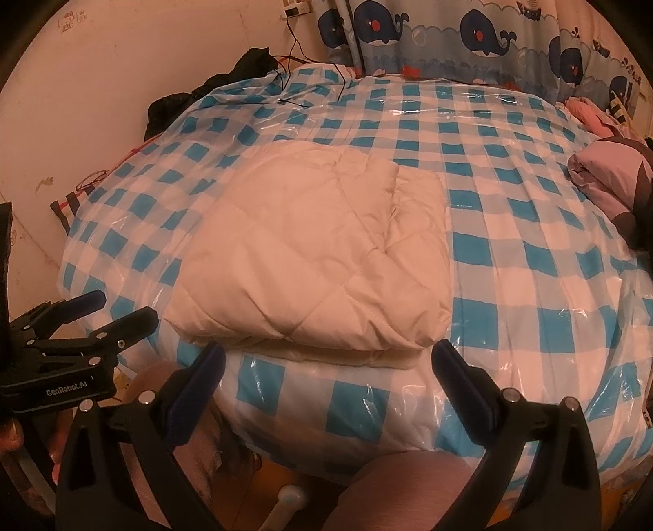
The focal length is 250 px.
Are the camera and the spot at pixel x=158, y=219 separated by more than 70 cm? Format: JSON
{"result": false}
Need the closer of the spot at pixel x=448, y=110 and the spot at pixel x=232, y=383 to the camera. Format: JSON
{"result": "spot at pixel x=232, y=383"}
distance from the spot at pixel x=448, y=110 to the spot at pixel x=155, y=393 in centimetres? Format: JSON
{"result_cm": 84.8}
Report the depth value at the spot at pixel x=336, y=323. Use centimetres. Format: JSON
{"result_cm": 16.9}
how far is it the spot at pixel x=232, y=383 to the spot at pixel x=258, y=173
Use centimetres. Format: JSON
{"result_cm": 24.6}
Pick the farther one: the spot at pixel x=155, y=393 or the spot at pixel x=258, y=173. Format: JSON
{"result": "spot at pixel x=258, y=173"}
Where along the depth axis is the spot at pixel x=222, y=233, counting from the camera in centimetres? Format: JSON
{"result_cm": 22.3}
